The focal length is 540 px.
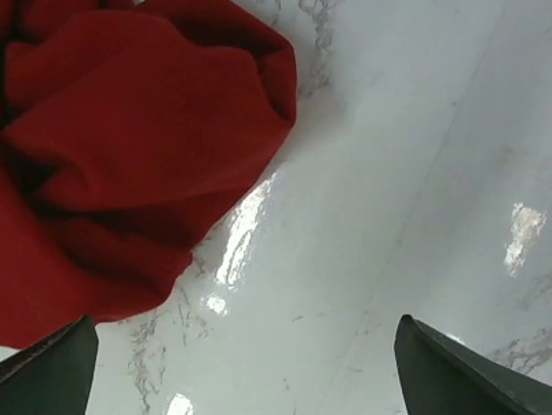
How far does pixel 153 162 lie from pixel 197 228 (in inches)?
1.96

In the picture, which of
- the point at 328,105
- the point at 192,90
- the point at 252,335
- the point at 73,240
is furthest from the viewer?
the point at 252,335

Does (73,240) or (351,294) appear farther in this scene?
(351,294)

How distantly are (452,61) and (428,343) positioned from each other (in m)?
0.129

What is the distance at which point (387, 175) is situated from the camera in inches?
8.94

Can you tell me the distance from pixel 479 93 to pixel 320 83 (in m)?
0.062

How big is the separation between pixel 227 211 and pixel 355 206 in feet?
0.192

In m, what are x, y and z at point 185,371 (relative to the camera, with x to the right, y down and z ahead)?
(-0.047, 0.085, 0.272)

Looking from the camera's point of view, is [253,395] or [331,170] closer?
[331,170]

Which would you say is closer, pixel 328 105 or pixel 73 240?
pixel 73 240

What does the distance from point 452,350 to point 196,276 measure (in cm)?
16.6

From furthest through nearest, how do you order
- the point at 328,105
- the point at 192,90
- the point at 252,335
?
1. the point at 252,335
2. the point at 328,105
3. the point at 192,90

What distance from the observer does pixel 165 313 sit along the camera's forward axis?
0.884ft

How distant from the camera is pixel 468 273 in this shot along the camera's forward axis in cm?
22.3

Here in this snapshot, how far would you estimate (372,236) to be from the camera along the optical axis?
232 mm

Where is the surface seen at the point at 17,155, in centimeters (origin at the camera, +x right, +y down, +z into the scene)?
(-10.4, -2.1, 21.3)

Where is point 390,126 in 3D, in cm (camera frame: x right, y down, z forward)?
(4.6, -3.2, 22.4)

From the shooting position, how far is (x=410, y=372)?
0.136 m

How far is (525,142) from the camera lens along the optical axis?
210mm

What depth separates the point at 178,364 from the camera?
0.893 ft

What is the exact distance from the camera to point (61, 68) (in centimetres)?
21.1

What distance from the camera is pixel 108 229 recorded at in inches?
8.54

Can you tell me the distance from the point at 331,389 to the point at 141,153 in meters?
0.140
